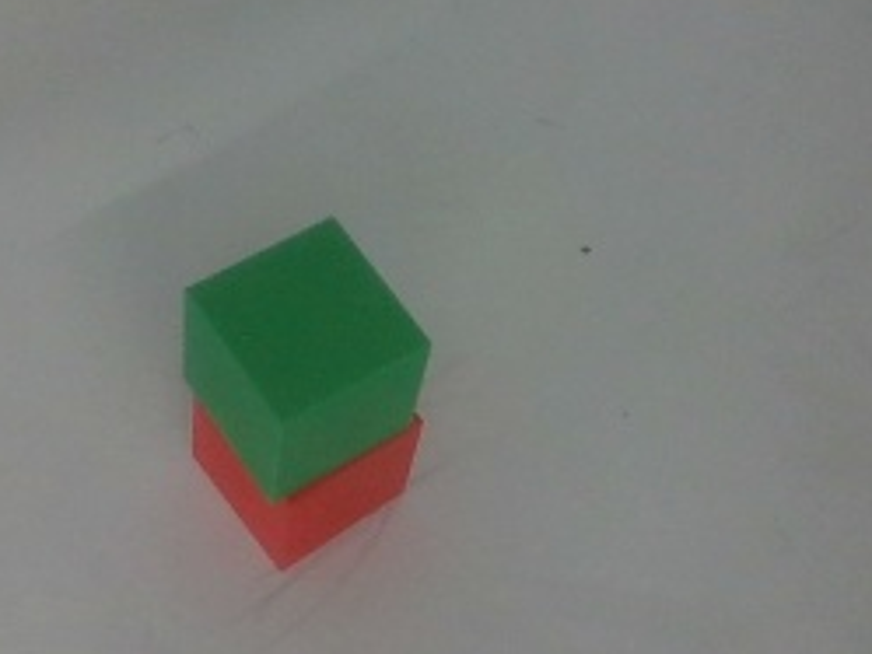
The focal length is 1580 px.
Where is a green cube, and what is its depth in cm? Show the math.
Pixel: (306, 347)
Edges: (247, 261), (362, 453)
Size in pixels = √((362 − 247)² + (453 − 261)²) = 224 px
True size ≈ 6.7 cm
Distance from the camera = focal length × true size / size in pixels = 1580 × 6.7 / 224 = 47.3 cm
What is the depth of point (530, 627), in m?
0.507
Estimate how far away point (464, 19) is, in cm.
68.0
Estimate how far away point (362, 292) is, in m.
0.449
